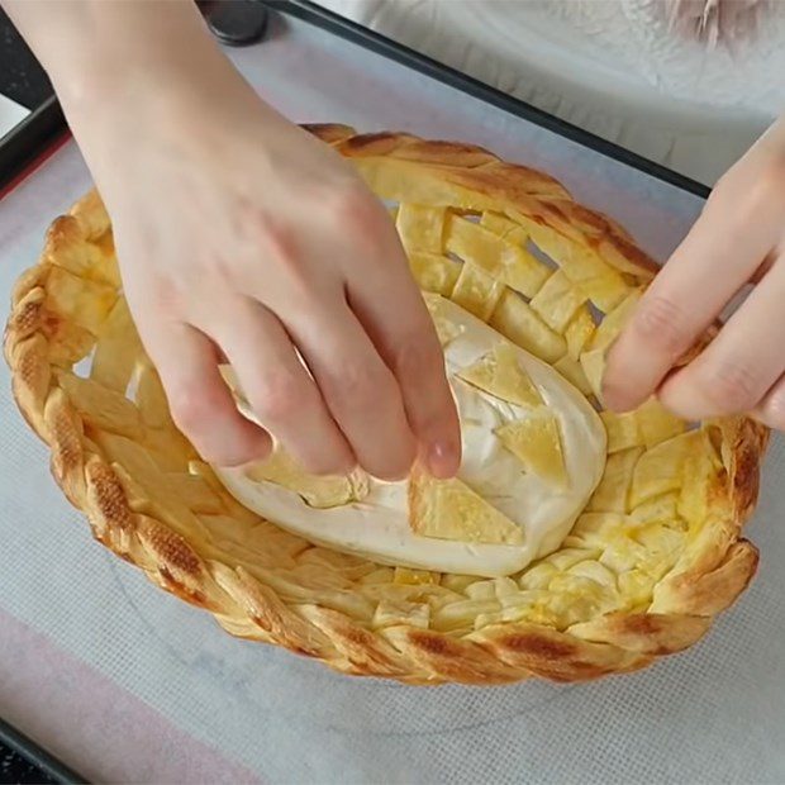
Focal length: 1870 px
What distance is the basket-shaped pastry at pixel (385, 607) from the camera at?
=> It's about 66.5 cm away.
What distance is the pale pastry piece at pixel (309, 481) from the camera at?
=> It's about 69.6 cm away.
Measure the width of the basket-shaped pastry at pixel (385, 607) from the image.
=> 19.6 cm
